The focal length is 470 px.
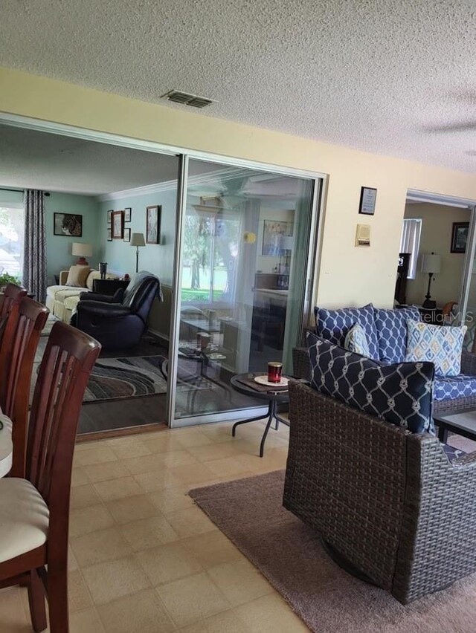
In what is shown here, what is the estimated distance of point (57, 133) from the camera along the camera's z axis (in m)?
2.89

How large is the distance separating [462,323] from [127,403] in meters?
3.58

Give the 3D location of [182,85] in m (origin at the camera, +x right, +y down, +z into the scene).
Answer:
(-0.31, -1.31, 2.67)

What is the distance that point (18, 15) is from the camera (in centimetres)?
194

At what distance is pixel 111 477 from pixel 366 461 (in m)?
1.56

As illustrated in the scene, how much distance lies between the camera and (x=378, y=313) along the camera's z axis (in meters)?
3.95

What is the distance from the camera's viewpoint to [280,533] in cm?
227

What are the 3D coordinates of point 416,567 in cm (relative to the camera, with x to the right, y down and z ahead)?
(65, 91, 170)

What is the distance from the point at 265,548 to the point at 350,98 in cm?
243

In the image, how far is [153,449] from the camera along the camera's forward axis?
123 inches

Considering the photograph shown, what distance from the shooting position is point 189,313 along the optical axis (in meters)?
3.52

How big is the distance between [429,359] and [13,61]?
11.4 feet

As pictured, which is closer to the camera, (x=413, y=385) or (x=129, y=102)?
(x=413, y=385)

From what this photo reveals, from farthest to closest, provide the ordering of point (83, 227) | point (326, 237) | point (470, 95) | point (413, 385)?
point (83, 227) → point (326, 237) → point (470, 95) → point (413, 385)

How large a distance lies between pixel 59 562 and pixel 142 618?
538 millimetres

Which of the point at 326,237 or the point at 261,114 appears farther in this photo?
the point at 326,237

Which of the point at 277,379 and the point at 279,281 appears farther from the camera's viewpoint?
the point at 279,281

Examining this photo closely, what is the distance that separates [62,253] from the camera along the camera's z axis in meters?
9.41

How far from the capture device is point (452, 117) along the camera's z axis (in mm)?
2914

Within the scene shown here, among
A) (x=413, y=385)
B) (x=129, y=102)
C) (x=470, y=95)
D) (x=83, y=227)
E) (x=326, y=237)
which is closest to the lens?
(x=413, y=385)

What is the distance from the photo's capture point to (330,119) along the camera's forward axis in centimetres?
316

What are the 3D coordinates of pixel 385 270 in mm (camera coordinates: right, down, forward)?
(1354, -426, 4316)

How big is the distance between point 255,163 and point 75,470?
2458 mm
